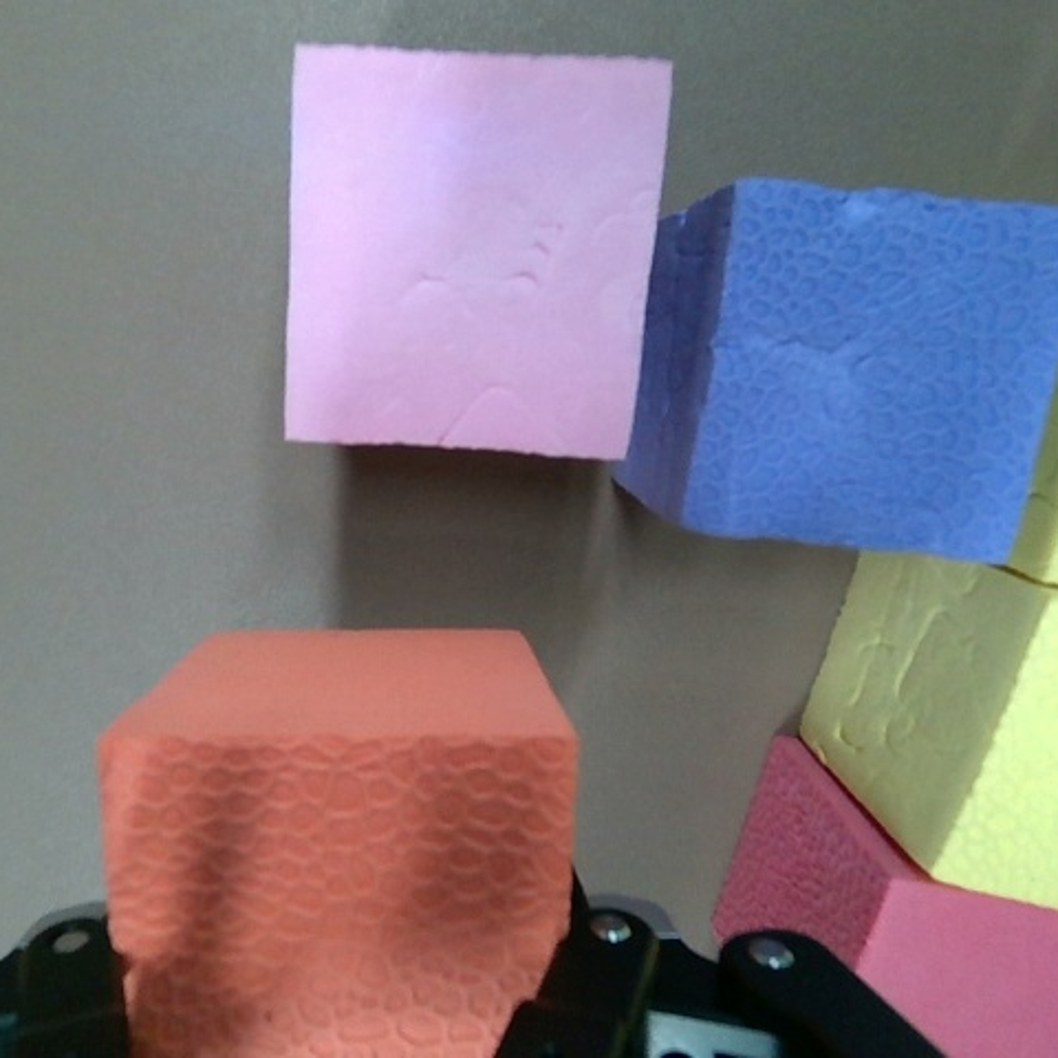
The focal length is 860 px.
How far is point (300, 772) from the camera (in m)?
0.100
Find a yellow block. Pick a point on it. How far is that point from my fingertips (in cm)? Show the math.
Where the fingertips would meet: at (363, 843), depth ≈ 16.4 cm
Yellow block: at (966, 695), depth ≈ 16.0 cm
Ahead = object depth - fingertip depth = 16.0 - 16.4 = -0.4 cm
Right of the fingertips ≈ 11.4 cm
Down from the fingertips ≈ -2.9 cm
Distance = sqrt(ahead^2 + right^2 + down^2) = sqrt((-0.4)^2 + 11.4^2 + (-2.9)^2) = 11.8 cm
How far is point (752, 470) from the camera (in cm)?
14.1
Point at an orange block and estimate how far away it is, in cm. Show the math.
Location: (338, 810)
Edge pixels: (104, 844), (571, 844)
Apparent size = 571 - 104 = 467 px
Real size ≈ 5.6 cm
Distance from the camera = focal length * real size / apparent size = 860 * 5.6 / 467 = 10.3 cm
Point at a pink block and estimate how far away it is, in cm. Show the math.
Location: (474, 192)
Edge pixels: (467, 446), (482, 56)
Apparent size = sqrt((482 - 467)^2 + (446 - 56)^2) = 390 px
Real size ≈ 5.9 cm
Distance from the camera = focal length * real size / apparent size = 860 * 5.9 / 390 = 13.0 cm
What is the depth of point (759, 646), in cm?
21.5
